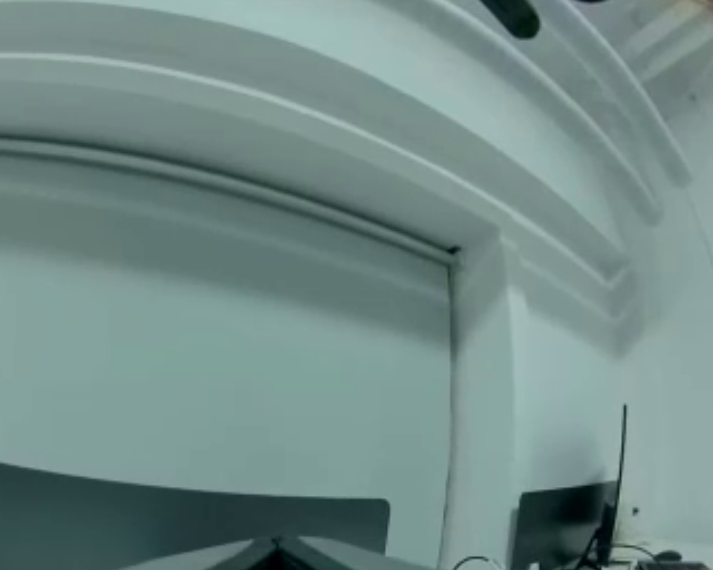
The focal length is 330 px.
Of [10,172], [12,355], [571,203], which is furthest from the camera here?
[571,203]

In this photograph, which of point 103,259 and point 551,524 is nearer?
point 103,259

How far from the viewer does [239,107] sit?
79.4cm

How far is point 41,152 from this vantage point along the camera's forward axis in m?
0.679

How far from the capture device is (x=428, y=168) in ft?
3.489

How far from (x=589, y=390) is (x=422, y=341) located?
810 millimetres

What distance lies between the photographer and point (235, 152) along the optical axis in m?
0.882

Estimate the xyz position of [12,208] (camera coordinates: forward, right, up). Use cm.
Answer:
(61.0, -84.8, 26.4)

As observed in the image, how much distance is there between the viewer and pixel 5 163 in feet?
2.089

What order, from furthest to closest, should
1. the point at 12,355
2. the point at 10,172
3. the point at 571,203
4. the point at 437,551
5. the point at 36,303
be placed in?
the point at 571,203, the point at 437,551, the point at 10,172, the point at 36,303, the point at 12,355

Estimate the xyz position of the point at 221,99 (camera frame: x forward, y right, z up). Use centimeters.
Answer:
(78.0, -30.8, 47.7)

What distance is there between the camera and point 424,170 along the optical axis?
1043 mm

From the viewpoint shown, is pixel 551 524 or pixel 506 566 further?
pixel 551 524

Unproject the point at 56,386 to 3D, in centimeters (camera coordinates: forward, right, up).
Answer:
(52.8, -64.8, -18.7)

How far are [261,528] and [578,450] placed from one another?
4.103 ft

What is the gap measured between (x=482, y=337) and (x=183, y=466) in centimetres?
94.3

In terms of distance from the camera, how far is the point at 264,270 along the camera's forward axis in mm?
893

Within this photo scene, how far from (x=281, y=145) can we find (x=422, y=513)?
1.111m

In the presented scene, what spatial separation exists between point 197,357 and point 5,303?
0.492 meters

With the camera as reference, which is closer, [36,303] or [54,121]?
[36,303]

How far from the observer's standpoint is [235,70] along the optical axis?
0.877 m

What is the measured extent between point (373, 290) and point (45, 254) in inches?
35.67

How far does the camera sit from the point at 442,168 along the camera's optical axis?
3.807ft
